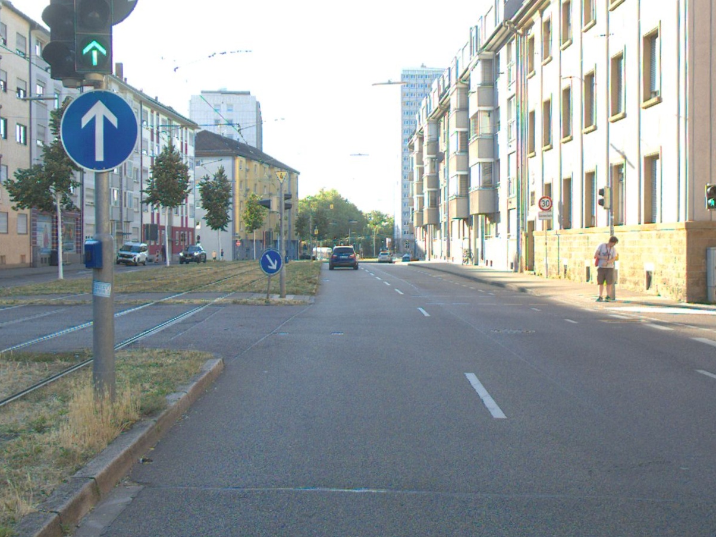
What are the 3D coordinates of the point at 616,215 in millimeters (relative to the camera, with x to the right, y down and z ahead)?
(8563, -1680, 31821)

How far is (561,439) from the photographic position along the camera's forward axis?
7699 millimetres

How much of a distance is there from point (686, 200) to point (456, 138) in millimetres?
38590

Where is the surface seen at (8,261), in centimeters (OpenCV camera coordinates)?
(-2171, -44, 5970)

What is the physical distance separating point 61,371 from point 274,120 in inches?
994

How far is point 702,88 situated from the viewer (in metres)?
25.1

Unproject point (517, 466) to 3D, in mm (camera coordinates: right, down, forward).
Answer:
(1111, 1315, 6736)

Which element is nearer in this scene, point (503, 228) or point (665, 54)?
point (665, 54)

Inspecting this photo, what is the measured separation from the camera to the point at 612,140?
3171 centimetres

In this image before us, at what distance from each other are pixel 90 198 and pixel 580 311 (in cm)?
6261

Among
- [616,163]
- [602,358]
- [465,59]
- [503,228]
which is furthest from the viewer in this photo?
[465,59]

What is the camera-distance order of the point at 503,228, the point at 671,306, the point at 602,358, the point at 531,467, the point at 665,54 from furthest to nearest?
the point at 503,228 > the point at 665,54 > the point at 671,306 > the point at 602,358 > the point at 531,467

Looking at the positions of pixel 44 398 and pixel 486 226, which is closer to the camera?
pixel 44 398

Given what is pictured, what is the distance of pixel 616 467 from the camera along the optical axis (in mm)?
6838

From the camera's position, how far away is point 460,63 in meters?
66.5

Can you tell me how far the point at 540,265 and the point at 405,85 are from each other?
31.6 feet

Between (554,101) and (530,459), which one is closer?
(530,459)

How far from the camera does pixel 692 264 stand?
990 inches

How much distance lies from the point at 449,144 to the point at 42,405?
66.3 metres

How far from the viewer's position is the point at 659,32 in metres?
27.2

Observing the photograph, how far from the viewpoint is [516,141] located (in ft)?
153

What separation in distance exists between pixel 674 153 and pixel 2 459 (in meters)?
22.9

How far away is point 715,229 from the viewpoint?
25.1 meters
